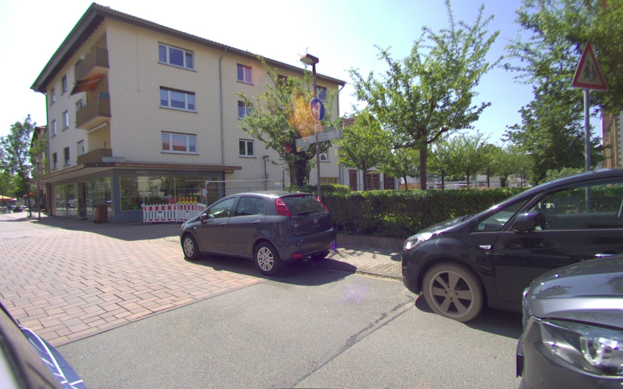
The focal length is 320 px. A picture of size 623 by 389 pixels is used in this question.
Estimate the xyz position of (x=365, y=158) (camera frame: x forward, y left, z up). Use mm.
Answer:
(15831, -2876, 1688)

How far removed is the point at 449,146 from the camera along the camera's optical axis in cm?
910

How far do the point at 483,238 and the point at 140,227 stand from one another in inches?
679

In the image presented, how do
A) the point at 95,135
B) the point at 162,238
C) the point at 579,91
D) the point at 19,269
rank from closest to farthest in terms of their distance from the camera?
the point at 579,91 → the point at 19,269 → the point at 162,238 → the point at 95,135

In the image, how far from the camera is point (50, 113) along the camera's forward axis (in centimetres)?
2926

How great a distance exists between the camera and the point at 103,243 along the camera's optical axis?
1054 cm

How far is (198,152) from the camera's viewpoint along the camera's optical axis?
22.5 m

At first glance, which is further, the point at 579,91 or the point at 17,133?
the point at 17,133

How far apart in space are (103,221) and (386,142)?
17.6m

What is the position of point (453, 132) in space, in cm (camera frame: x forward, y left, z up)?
(705, -321, 130)

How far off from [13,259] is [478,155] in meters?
25.7

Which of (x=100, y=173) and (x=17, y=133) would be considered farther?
(x=17, y=133)

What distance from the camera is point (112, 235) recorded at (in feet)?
42.2

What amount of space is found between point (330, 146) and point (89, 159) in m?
17.2

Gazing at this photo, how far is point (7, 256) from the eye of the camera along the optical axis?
8.43 metres

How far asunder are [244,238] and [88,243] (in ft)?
24.4

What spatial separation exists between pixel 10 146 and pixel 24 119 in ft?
9.26

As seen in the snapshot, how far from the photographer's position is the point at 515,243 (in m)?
3.21

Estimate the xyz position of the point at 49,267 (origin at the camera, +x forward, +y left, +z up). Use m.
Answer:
(6.97, 5.53, -1.55)

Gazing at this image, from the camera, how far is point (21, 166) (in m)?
29.0

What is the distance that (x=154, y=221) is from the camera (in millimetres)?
17970

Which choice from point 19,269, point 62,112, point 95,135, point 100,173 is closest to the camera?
point 19,269

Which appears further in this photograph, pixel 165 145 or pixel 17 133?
pixel 17 133
